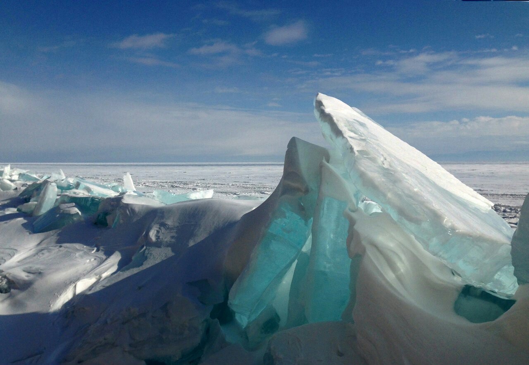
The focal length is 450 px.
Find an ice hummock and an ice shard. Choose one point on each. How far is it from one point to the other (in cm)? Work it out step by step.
Ice hummock: at (422, 197), depth ≈ 230.7 cm
Ice shard: at (279, 241), depth ≈ 273.6 cm
Offset in the image plane ≈ 78.3 cm
Depth offset = 273.6 − 230.7 = 42.9 cm
Total distance = √(offset in the image plane² + depth offset²) = √(78.3² + 42.9²) = 89.3 cm
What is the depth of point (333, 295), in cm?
269.8
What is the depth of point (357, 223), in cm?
246.2
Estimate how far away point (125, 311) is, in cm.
287.5
